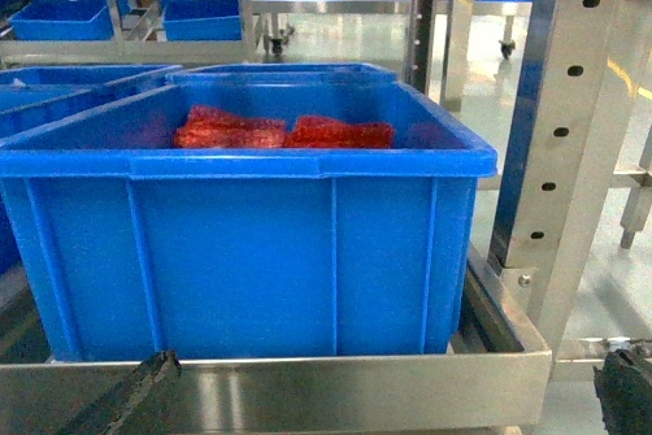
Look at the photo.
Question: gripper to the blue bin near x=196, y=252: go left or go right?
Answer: Left!

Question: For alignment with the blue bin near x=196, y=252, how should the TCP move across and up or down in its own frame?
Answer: You'd move 11.1 cm left and 11.5 cm down.

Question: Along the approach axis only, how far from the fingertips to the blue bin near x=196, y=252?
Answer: Close to 23.5 cm.

